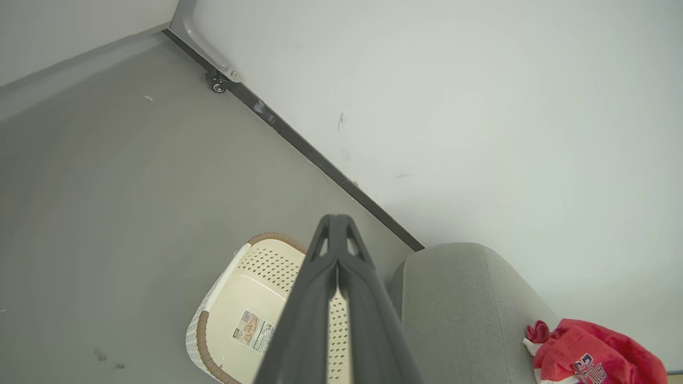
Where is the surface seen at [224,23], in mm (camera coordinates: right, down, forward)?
(-306, -419, 669)

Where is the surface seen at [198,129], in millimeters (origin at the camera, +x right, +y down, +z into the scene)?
(-357, -135, 648)

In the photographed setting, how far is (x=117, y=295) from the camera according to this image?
399mm

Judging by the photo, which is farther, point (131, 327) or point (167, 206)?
point (167, 206)

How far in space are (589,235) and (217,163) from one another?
1.17 metres

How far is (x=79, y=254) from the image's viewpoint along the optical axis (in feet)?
1.28

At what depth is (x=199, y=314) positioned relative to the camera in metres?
0.33

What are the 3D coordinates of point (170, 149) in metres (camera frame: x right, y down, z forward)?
(-0.382, -0.078, 0.575)

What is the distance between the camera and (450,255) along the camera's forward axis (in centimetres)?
68.3

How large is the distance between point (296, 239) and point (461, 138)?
21.07 inches

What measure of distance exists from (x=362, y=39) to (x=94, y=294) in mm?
722

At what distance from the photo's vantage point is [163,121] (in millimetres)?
593

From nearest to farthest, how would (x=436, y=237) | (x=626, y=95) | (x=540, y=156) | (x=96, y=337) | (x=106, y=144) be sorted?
(x=96, y=337) → (x=106, y=144) → (x=626, y=95) → (x=540, y=156) → (x=436, y=237)

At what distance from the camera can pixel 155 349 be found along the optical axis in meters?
0.40

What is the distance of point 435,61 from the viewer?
62.9 cm

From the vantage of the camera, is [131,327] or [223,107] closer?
[131,327]

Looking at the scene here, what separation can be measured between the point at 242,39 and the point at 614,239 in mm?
1315

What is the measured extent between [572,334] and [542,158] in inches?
18.39

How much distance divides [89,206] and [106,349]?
234mm

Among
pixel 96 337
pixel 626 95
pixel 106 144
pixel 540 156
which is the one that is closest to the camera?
pixel 96 337

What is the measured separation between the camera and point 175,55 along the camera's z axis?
70.0cm

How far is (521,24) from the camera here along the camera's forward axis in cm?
54.0
